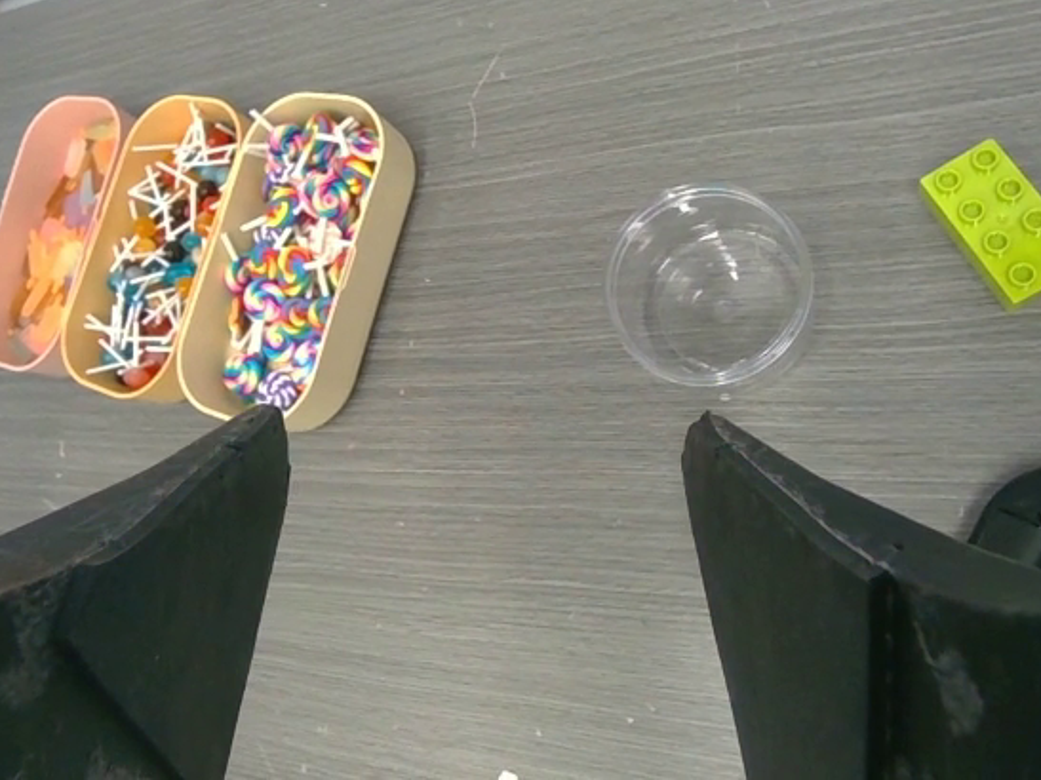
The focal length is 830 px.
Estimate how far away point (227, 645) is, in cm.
11.6
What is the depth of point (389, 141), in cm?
44.3
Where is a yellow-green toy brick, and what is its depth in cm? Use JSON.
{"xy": [1022, 248], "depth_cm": 32.1}
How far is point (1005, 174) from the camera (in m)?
0.328
